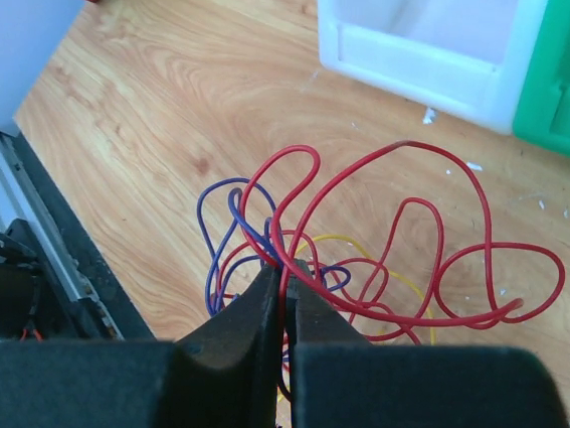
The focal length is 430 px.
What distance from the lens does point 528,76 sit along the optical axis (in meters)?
0.169

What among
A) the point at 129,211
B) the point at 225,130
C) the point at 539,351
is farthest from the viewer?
the point at 129,211

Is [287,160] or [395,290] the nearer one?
[395,290]

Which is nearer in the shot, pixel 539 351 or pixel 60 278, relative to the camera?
pixel 539 351

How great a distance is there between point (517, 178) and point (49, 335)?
373mm

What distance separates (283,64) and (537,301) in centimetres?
23.0

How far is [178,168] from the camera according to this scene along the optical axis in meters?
0.352

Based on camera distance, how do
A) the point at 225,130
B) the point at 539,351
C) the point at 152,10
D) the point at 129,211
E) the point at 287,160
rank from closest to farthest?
the point at 539,351 → the point at 287,160 → the point at 225,130 → the point at 129,211 → the point at 152,10

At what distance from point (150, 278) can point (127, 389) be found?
0.316 metres

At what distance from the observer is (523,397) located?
3.0 cm

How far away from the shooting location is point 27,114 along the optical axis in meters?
0.536

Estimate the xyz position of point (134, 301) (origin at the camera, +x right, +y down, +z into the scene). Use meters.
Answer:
(-0.115, 0.067, 0.336)

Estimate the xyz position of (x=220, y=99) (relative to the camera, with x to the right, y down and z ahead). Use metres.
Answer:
(-0.051, -0.091, 0.348)

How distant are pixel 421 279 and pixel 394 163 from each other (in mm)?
69

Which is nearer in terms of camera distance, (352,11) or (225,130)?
(352,11)

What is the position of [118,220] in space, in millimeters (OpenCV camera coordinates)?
(-142, 5, 376)

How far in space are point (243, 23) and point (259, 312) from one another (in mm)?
321

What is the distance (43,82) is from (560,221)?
0.565 metres

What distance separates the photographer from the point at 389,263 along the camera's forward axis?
0.233 meters

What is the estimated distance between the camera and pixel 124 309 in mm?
348

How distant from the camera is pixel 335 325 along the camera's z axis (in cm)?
8.8

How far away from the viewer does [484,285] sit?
0.203 m

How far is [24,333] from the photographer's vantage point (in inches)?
14.81
